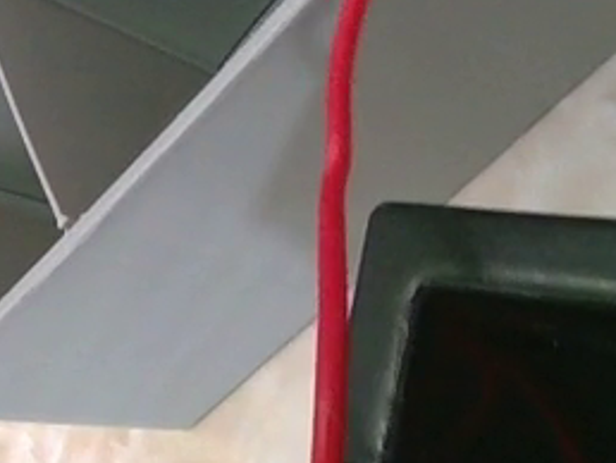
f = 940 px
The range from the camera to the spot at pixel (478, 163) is 19 centimeters.
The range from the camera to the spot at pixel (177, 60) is 23 centimeters.
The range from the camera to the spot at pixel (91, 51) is 20 centimeters.
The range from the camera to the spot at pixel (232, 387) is 23 centimeters.
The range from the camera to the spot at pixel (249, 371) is 22 centimeters.
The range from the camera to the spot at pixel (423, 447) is 11 centimeters.
